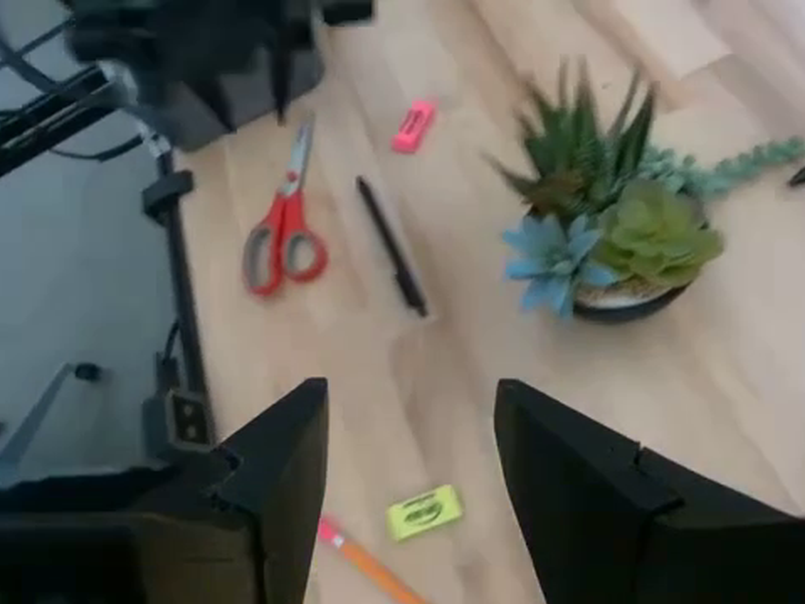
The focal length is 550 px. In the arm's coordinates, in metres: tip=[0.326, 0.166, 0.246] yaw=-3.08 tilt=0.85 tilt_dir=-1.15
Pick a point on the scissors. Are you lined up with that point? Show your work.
Scissors: pixel (279, 236)
Spot straight below the gripper: (543, 503)
Offset right in the picture ≈ -0.192 m
Offset up in the picture ≈ 0.223 m
Picture right, in the arm's axes = (cos(yaw), sin(yaw)) = (cos(-3.08), sin(-3.08)) = (-0.998, -0.062)
Picture up, in the arm's axes = (-sin(yaw), cos(yaw)) = (0.062, -0.998)
Move = offset right · picture right + offset up · picture up = -0.192 · (-0.998, -0.062) + 0.223 · (0.062, -0.998) = (0.205, -0.211) m
Goal = tip + move = (0.326, 0.166) + (0.205, -0.211) = (0.531, -0.045) m
Length of the move = √(0.205² + (-0.211)²) = 0.294 m
Lined up (within 0.02 m)? 0.294 ≥ 0.02, so no
